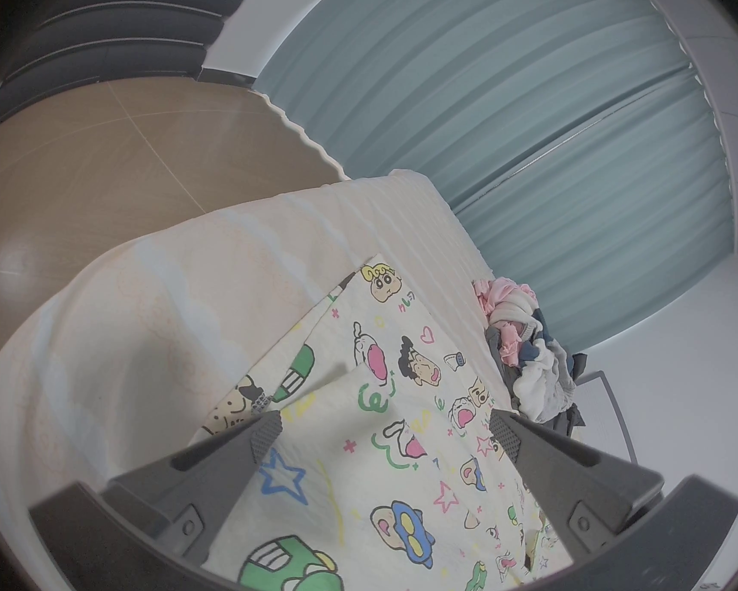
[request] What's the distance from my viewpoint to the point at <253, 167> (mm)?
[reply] Roughly 828 millimetres.
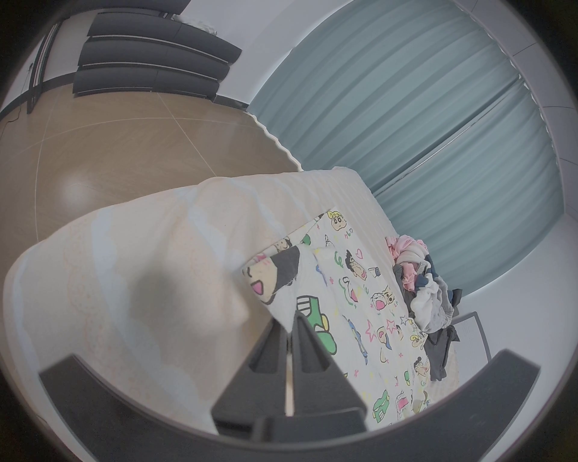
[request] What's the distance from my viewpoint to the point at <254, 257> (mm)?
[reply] Roughly 127 millimetres.
